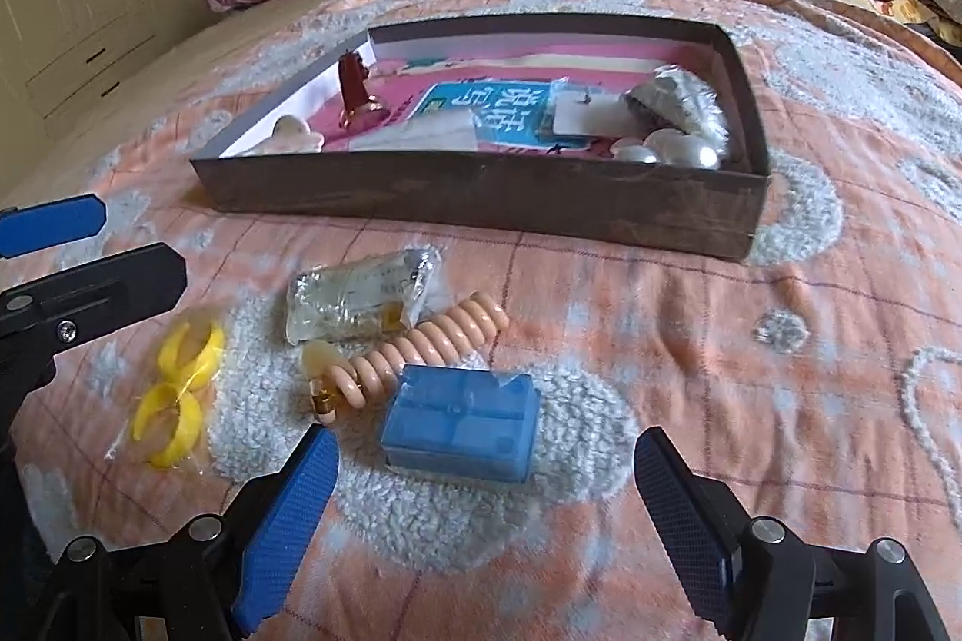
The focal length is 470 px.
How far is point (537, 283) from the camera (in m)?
0.181
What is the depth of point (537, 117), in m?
0.260
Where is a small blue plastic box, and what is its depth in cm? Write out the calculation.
Pixel: (453, 423)
Opposite edges: (387, 412), (535, 431)
Size in the image = sqrt((535 - 387)^2 + (431 - 412)^2) = 149 px
Physical size: about 4.3 cm
Depth = focal length * physical size / size in the image = 470 * 4.3 / 149 = 13.6 cm
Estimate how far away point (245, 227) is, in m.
0.239
